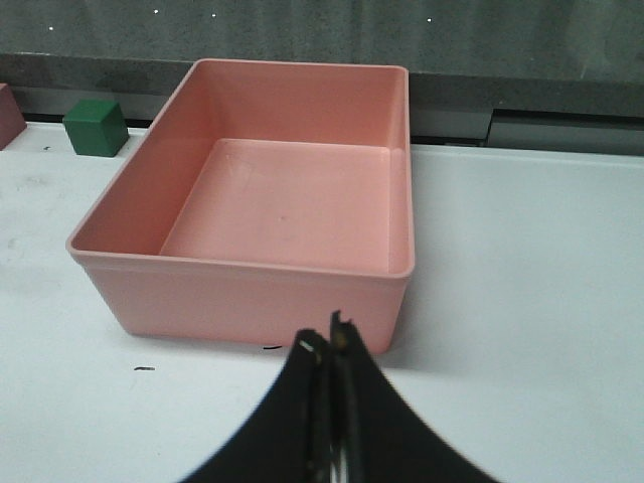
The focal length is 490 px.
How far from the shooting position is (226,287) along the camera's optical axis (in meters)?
0.346

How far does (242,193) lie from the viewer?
1.780ft

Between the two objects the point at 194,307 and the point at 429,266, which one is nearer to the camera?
the point at 194,307

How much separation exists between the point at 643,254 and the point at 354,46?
38.7 cm

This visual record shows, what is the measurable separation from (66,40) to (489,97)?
1.710 feet

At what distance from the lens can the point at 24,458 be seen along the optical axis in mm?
338

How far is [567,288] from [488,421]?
15.9 cm

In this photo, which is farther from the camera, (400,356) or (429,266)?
(429,266)

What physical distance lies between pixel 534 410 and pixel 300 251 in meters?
0.236

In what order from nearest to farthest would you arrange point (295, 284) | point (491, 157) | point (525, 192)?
point (295, 284)
point (525, 192)
point (491, 157)

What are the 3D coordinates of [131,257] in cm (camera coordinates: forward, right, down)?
(33.5, -12.6, 1.8)

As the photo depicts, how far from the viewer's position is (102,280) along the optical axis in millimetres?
357

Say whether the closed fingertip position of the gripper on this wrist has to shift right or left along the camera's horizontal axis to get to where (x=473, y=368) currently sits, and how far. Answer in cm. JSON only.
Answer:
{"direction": "right", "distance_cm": 11.6}

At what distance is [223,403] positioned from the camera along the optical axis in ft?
1.201

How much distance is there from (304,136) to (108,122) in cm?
23.2

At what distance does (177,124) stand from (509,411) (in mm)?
396

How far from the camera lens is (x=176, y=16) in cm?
68.9

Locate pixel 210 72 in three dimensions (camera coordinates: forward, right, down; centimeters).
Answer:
(56.8, -12.3, -17.9)

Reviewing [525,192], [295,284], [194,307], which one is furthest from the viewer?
[525,192]

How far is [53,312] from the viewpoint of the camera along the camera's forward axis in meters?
0.430

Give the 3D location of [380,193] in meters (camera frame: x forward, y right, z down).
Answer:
(0.542, 0.068, -0.040)

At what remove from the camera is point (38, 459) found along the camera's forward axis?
0.337 meters

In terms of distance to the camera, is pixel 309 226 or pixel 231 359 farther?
pixel 309 226

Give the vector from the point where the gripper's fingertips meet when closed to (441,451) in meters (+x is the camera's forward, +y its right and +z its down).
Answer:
(-0.049, 0.013, -0.002)

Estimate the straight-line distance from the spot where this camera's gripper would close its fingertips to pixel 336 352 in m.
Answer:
0.019

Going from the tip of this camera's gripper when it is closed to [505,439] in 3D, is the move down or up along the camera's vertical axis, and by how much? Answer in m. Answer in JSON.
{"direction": "down", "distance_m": 0.112}

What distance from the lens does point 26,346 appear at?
0.405 m
